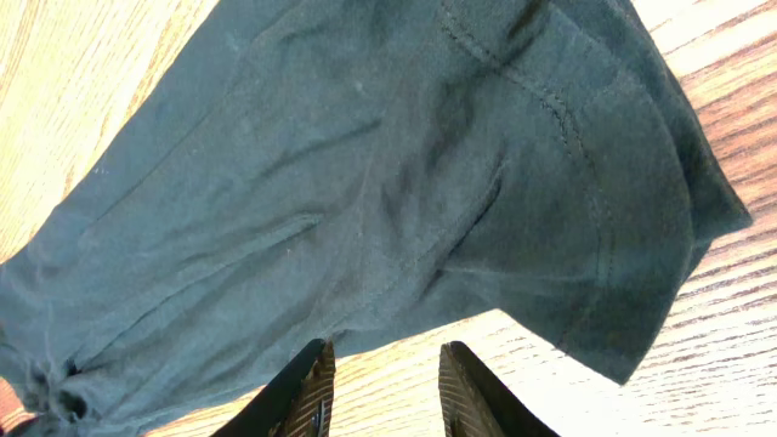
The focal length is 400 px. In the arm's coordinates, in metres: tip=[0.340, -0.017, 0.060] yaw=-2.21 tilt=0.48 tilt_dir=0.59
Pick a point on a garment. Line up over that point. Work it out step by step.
Garment: at (390, 168)
Spot straight below the gripper: (457, 270)
Error right in the image ≈ -0.028 m
Error up in the image ≈ 0.036 m
Image right, in the arm's axes = (cos(yaw), sin(yaw)) = (cos(-2.21), sin(-2.21)) = (-0.597, -0.803)
Image up, in the arm's axes = (-sin(yaw), cos(yaw)) = (0.803, -0.597)
Move = error right · image right + error up · image up = -0.028 · (-0.597, -0.803) + 0.036 · (0.803, -0.597) = (0.046, 0.001) m
New position = tip + move = (0.340, -0.017) + (0.046, 0.001) = (0.386, -0.016) m
Length of the move = √(0.046² + 0.001²) = 0.046 m
Lined up already (within 0.02 m)? 0.046 ≥ 0.02, so no
